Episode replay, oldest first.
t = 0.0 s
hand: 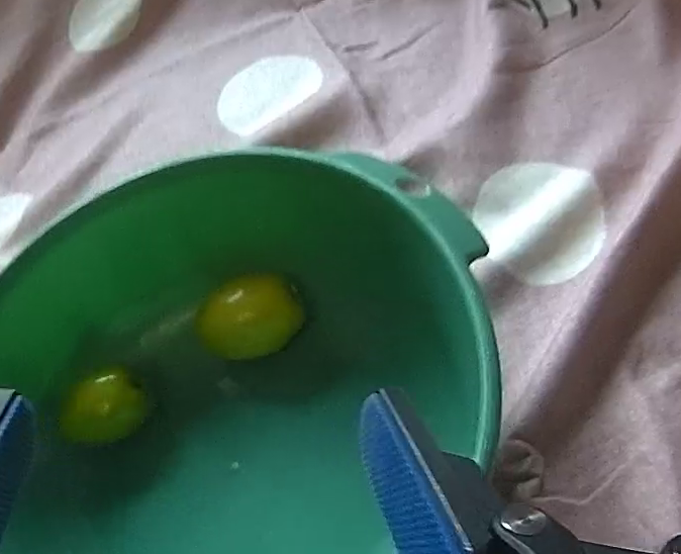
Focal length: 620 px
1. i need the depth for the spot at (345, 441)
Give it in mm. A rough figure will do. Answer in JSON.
{"value_mm": 241}
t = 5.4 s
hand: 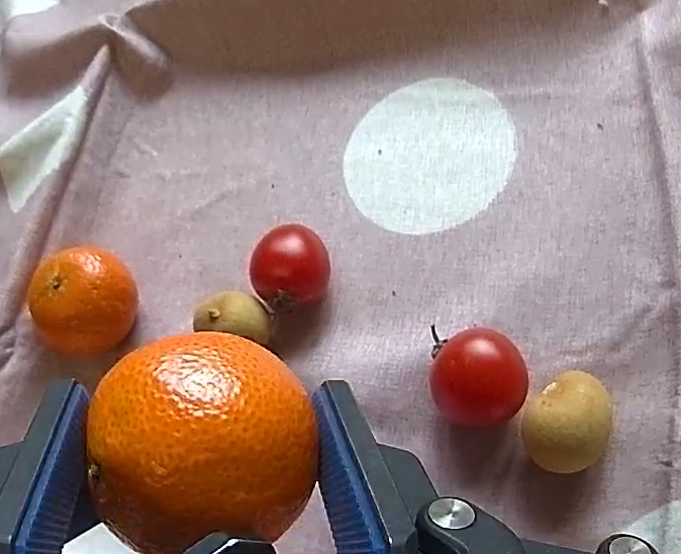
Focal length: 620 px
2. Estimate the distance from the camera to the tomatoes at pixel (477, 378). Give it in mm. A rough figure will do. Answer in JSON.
{"value_mm": 170}
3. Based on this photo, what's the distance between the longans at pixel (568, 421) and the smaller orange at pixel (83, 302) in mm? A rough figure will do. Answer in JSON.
{"value_mm": 168}
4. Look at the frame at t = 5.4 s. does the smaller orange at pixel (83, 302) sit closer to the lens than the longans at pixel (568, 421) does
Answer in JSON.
{"value": false}
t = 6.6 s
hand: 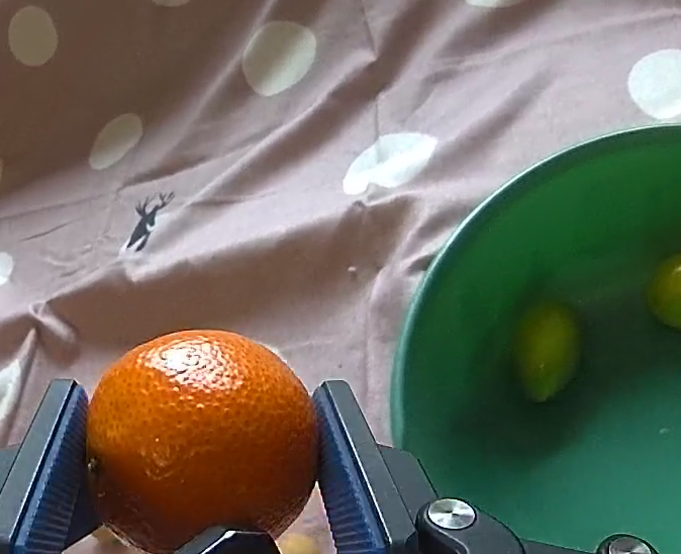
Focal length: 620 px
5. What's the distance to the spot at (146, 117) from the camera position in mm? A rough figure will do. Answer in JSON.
{"value_mm": 580}
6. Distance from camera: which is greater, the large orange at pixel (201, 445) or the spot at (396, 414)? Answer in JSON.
{"value": "spot at (396, 414)"}
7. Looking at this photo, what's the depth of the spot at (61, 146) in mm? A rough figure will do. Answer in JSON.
{"value_mm": 616}
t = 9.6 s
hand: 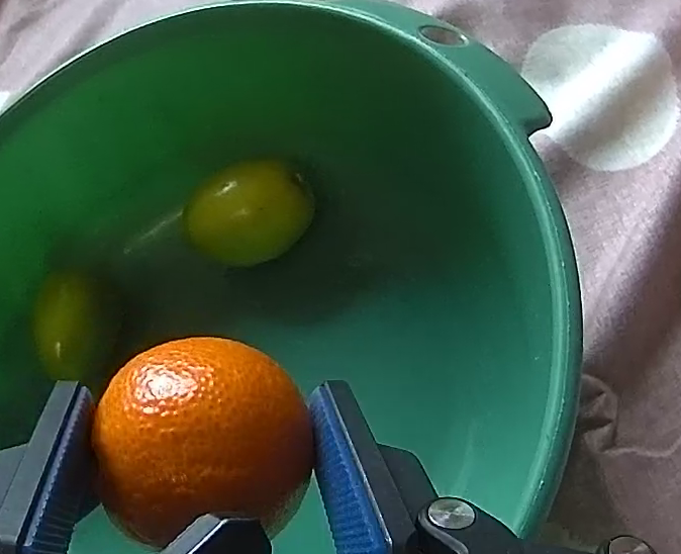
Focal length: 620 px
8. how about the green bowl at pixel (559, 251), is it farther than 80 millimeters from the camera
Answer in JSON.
{"value": true}
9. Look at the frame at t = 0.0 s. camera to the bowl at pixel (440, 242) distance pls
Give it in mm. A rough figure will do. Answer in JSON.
{"value_mm": 190}
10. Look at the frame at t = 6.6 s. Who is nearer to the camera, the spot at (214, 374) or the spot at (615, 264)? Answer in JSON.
{"value": "spot at (214, 374)"}
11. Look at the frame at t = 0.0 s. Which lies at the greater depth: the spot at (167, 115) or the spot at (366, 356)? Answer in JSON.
{"value": "spot at (167, 115)"}
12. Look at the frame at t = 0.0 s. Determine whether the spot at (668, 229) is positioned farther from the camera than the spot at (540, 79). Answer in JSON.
{"value": false}
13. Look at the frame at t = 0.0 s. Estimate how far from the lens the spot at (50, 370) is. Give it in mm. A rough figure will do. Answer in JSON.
{"value_mm": 257}
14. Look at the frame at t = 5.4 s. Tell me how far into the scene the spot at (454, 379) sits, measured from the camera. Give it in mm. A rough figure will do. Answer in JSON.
{"value_mm": 173}
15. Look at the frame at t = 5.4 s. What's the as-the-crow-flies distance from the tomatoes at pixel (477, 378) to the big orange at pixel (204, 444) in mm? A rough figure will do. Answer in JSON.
{"value_mm": 95}
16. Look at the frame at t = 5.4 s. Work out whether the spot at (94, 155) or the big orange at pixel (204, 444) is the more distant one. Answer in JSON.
{"value": "spot at (94, 155)"}
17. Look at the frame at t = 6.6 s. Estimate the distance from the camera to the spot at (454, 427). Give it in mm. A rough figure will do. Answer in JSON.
{"value_mm": 249}
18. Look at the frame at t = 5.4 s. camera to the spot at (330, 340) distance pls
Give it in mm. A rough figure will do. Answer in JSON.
{"value_mm": 215}
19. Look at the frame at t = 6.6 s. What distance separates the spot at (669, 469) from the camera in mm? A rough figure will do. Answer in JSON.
{"value_mm": 228}
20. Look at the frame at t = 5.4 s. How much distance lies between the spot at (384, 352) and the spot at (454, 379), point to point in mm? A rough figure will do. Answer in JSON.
{"value_mm": 37}
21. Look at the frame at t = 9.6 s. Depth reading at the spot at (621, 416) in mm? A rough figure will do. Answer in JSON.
{"value_mm": 167}
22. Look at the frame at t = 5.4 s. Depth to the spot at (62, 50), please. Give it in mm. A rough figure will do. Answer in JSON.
{"value_mm": 295}
